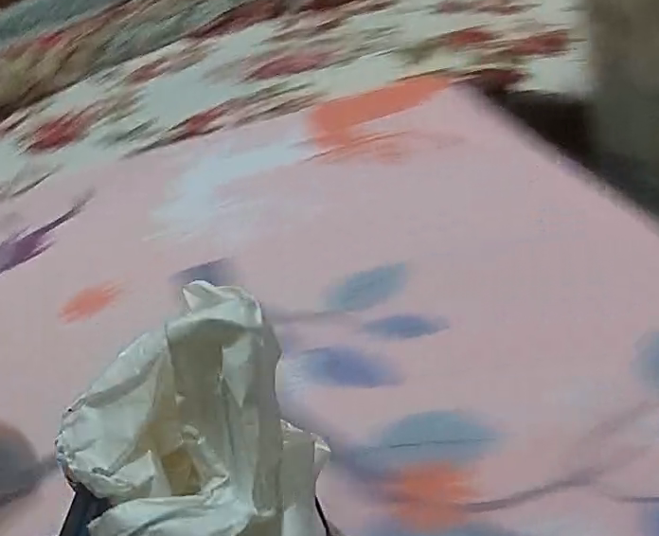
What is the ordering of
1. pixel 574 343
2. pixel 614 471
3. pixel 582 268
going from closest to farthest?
1. pixel 614 471
2. pixel 574 343
3. pixel 582 268

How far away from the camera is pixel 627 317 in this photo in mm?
212

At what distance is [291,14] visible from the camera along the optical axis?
1.389 meters

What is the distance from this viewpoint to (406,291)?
24.8 centimetres

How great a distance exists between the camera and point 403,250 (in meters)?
0.275

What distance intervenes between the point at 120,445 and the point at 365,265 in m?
0.181

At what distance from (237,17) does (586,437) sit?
56.76 inches

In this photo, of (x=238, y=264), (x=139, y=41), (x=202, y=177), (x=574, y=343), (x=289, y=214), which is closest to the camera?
(x=574, y=343)

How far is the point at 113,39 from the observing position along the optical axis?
1.328m

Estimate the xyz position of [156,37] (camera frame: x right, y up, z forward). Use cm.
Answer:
(-40.4, 60.1, 136.7)

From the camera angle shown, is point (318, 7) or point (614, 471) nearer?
point (614, 471)

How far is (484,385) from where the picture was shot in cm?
19.5

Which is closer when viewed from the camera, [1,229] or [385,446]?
[385,446]

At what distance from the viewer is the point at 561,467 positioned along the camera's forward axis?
0.163 m

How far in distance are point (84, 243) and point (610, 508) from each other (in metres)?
0.324

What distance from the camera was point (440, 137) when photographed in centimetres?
39.5

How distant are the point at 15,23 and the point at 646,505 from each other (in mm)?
2092

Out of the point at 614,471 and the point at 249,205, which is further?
the point at 249,205

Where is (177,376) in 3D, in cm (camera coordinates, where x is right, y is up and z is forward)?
(-2.9, -2.1, 11.0)

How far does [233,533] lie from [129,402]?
0.034 m

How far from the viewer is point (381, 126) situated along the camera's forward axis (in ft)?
1.428

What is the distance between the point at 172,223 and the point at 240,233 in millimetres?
57

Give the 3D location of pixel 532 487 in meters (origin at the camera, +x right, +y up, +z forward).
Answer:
(0.064, -0.061, 0.159)
